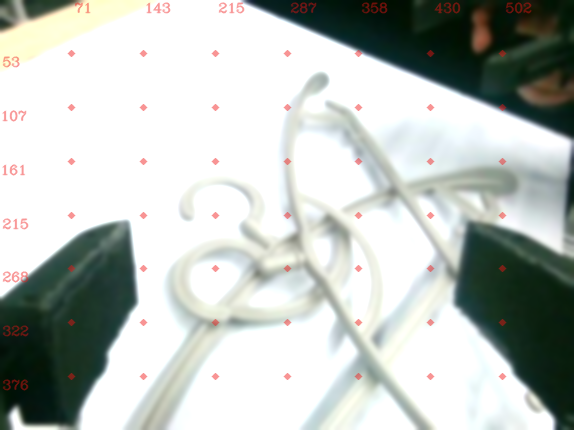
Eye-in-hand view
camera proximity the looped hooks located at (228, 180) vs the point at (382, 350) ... The point at (382, 350)
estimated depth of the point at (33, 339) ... 59 millimeters
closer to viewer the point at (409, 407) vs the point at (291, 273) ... The point at (409, 407)
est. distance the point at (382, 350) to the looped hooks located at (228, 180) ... 168 millimeters
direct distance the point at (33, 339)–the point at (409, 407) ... 214 millimeters
